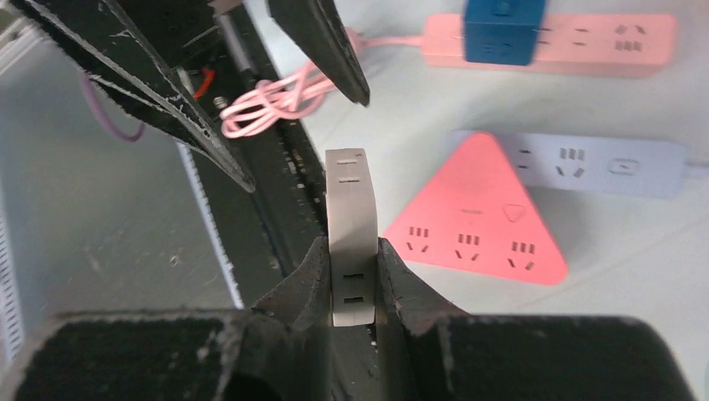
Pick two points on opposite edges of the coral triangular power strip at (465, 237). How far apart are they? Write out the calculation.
True size ≈ 10.3 cm
Endpoints: (420, 263), (530, 200)
Size in the image = sqrt((530 - 420)^2 + (263 - 200)^2) = 127 px
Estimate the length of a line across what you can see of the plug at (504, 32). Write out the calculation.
True size ≈ 5.4 cm
Endpoints: (464, 32), (538, 32)
Size in the image = 538 - 464 = 74 px
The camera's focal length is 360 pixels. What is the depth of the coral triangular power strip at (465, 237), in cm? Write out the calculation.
Distance from the camera = focal length * true size / size in the image = 360 * 10.3 / 127 = 29.2 cm
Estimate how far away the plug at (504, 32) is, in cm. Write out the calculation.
Distance from the camera = focal length * true size / size in the image = 360 * 5.4 / 74 = 26.3 cm
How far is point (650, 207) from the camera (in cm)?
29.1
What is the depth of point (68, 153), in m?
0.541
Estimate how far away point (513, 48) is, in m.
0.294
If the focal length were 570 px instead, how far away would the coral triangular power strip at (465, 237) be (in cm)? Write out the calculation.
Distance from the camera = focal length * true size / size in the image = 570 * 10.3 / 127 = 46.2 cm
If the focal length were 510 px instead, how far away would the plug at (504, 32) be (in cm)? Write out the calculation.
Distance from the camera = focal length * true size / size in the image = 510 * 5.4 / 74 = 37.2 cm
